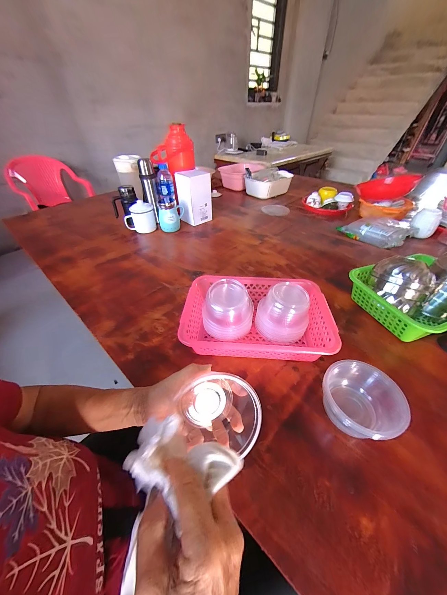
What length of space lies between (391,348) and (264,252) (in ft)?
1.54

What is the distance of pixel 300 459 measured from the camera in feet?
1.07

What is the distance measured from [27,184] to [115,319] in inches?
74.19

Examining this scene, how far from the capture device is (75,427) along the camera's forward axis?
1.023 feet

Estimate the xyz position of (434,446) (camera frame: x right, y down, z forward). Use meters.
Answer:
(0.327, 0.231, 0.335)

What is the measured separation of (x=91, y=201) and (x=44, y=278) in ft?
3.46

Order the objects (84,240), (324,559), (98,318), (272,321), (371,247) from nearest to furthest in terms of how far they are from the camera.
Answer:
(324,559) < (272,321) < (98,318) < (371,247) < (84,240)

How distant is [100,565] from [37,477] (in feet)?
0.40

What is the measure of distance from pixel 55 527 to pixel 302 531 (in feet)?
0.91

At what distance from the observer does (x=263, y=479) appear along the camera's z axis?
30.8 cm

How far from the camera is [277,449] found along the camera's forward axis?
0.34 metres

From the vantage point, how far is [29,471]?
0.21 m

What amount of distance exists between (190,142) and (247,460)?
1.13 metres

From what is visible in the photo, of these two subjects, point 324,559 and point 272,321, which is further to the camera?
point 272,321

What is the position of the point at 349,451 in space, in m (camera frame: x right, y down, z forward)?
(0.194, 0.238, 0.331)

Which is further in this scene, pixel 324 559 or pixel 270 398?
pixel 270 398

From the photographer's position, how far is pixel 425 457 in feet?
1.06

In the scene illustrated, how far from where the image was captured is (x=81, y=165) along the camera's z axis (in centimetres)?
207.6

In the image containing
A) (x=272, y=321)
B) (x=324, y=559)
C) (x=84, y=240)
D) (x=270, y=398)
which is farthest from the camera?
(x=84, y=240)

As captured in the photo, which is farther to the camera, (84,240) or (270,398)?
(84,240)

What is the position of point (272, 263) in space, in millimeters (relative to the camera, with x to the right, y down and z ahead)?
(166, -115, 735)

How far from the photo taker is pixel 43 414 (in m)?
0.30

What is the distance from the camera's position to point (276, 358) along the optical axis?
0.44 m
